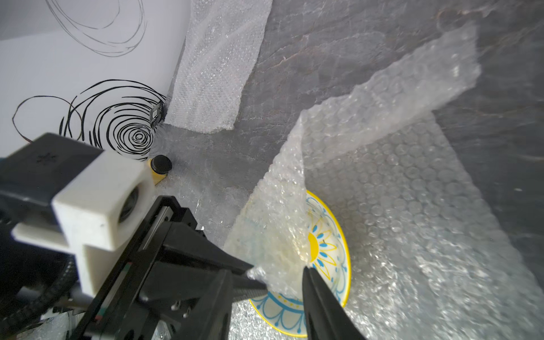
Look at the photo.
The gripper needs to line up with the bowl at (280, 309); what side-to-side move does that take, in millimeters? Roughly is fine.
right 12 millimetres
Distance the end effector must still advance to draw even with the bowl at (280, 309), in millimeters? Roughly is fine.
43 millimetres
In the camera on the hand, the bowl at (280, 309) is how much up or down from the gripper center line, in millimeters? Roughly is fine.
down 102 millimetres
